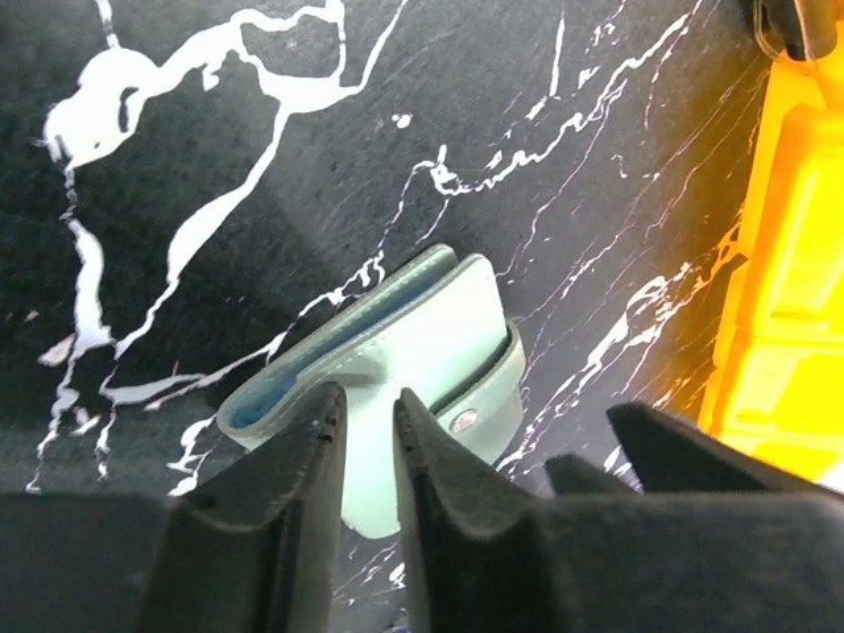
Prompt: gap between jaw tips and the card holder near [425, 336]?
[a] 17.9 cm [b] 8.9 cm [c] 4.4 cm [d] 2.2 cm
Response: d

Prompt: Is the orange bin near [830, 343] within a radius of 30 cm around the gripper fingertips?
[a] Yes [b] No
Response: a

